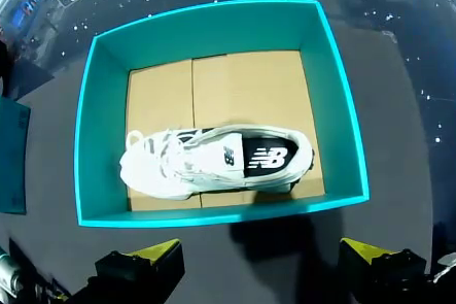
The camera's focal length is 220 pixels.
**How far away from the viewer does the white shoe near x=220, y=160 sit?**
approximately 257 mm

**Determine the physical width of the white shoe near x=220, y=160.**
approximately 78 mm

